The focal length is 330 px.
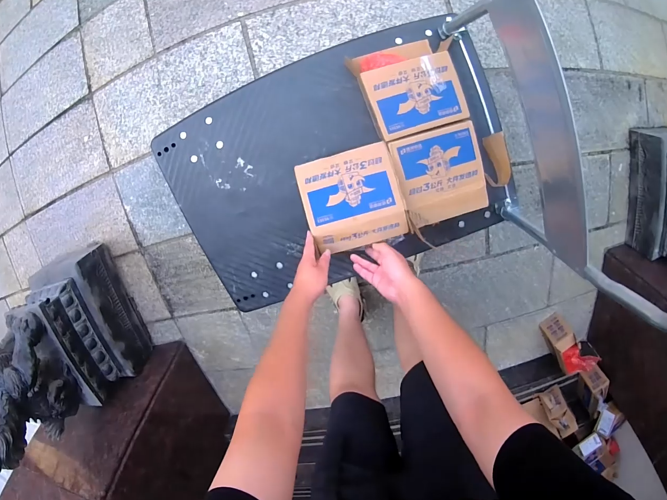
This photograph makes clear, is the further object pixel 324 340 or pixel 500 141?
pixel 324 340

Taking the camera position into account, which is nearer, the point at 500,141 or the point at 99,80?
the point at 500,141

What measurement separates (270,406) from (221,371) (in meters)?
1.074

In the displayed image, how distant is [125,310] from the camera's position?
42.54 inches

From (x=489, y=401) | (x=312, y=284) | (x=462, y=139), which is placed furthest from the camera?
(x=462, y=139)

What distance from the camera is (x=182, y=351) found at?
3.901ft

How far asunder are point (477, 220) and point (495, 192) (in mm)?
94

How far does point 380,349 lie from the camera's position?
122.4 centimetres

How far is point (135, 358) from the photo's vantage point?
40.95 inches

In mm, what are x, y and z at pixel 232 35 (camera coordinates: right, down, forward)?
(-295, -637, 782)

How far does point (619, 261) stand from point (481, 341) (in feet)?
2.349

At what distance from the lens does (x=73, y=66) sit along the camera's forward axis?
0.766m

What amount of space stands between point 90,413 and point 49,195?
87.9 centimetres

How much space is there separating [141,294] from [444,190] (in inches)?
45.26

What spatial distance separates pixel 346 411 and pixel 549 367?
1.128 m

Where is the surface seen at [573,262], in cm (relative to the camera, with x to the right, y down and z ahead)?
(43.4, 2.2, 47.4)

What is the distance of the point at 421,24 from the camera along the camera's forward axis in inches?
24.85

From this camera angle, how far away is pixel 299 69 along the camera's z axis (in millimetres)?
669

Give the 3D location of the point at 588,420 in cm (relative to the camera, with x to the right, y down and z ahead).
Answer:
(126.4, 83.2, 107.3)

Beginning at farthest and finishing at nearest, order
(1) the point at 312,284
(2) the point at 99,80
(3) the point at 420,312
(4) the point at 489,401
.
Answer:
1. (2) the point at 99,80
2. (1) the point at 312,284
3. (3) the point at 420,312
4. (4) the point at 489,401

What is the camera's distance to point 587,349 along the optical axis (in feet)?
4.055

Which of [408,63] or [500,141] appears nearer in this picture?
[408,63]

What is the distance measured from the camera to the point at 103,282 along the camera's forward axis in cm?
99.1
